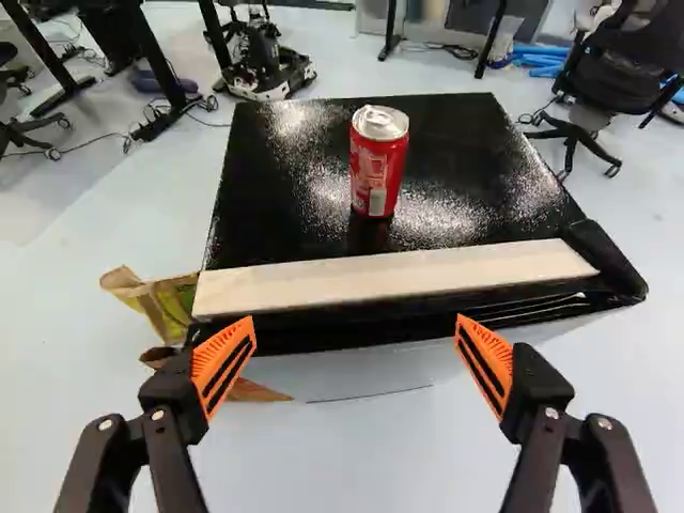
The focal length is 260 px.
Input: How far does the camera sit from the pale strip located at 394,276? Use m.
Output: ~0.271 meters.
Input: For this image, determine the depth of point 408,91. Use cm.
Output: ~206.7 centimeters.
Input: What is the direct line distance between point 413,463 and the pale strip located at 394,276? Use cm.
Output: ~86.2 centimeters.
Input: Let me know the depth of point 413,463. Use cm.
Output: ~83.5 centimeters.
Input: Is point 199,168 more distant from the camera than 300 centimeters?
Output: Nope.
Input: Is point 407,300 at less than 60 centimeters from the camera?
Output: Yep.
